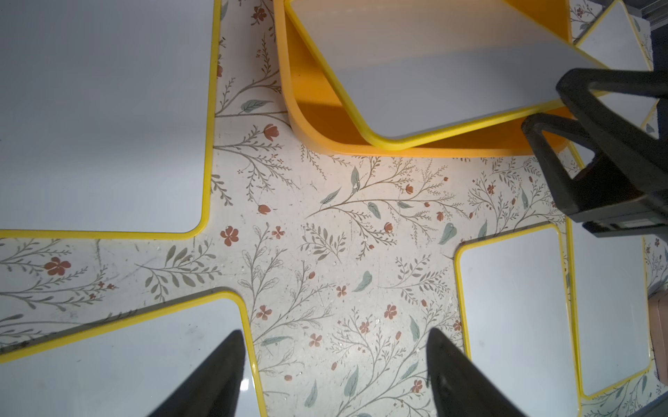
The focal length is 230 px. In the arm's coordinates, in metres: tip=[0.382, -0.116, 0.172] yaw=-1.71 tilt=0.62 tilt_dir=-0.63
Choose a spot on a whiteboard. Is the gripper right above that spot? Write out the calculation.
Whiteboard: at (509, 270)
Going straight down, the gripper lands at: (286, 271)
Error right in the image ≈ 0.317 m
Error up in the image ≈ -0.017 m
Image right, in the arm's axes = (cos(yaw), sin(yaw)) = (cos(-1.71), sin(-1.71)) = (-0.139, -0.990)
Image up, in the arm's axes = (-sin(yaw), cos(yaw)) = (0.990, -0.139)
Move = error right * image right + error up * image up = 0.317 * (-0.139, -0.990) + (-0.017) * (0.990, -0.139) = (-0.061, -0.311) m
Goal = tip + move = (0.382, -0.116) + (-0.061, -0.311) = (0.321, -0.427) m
Distance to move = sqrt((-0.061)^2 + (-0.311)^2) = 0.317 m
Lined up (within 0.02 m)? 0.317 >= 0.02, so no
